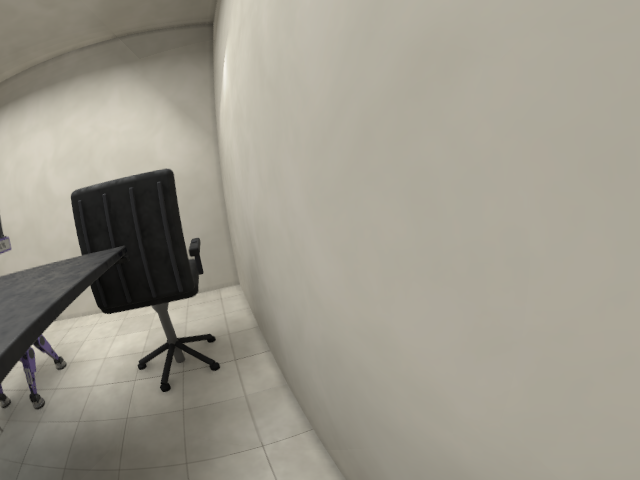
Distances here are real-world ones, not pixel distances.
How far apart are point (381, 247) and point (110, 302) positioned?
1135 mm

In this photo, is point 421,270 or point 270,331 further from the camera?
point 270,331

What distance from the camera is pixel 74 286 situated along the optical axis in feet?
1.325

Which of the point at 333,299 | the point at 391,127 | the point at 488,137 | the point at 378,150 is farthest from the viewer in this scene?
the point at 333,299

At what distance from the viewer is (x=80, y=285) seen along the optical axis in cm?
43.2

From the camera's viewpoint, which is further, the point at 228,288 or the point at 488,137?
the point at 228,288

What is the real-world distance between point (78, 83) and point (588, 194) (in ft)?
9.835

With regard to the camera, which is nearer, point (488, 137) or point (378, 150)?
point (488, 137)

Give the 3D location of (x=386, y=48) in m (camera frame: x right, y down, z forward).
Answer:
(0.060, -0.172, 0.193)

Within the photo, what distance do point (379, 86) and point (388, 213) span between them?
0.403ft

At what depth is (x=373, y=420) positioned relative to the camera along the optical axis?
0.358m

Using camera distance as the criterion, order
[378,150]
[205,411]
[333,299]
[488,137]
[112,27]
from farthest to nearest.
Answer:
[112,27], [205,411], [333,299], [378,150], [488,137]

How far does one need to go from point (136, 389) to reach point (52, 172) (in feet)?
6.654

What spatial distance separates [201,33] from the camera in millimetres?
1796

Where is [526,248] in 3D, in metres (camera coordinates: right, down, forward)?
(0.124, 0.005, 0.128)

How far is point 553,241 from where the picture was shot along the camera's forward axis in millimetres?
110

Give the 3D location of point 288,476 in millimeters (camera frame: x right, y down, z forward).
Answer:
(-102, 764, 622)

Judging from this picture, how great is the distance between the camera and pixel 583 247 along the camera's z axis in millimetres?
92

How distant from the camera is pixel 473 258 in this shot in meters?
0.168

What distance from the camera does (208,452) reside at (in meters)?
0.702

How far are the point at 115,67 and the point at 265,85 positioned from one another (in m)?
2.294

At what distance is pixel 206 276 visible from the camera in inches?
88.71

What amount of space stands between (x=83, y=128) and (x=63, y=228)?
89.7 cm
